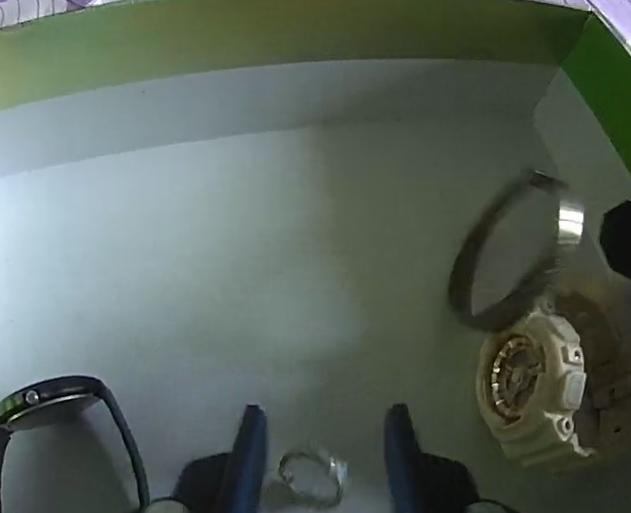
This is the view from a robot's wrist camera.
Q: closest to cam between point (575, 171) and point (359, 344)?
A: point (359, 344)
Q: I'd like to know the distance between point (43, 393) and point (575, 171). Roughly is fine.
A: approximately 23 centimeters
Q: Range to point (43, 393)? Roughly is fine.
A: approximately 12 centimeters
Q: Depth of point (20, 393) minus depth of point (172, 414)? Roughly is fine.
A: approximately -3 centimeters
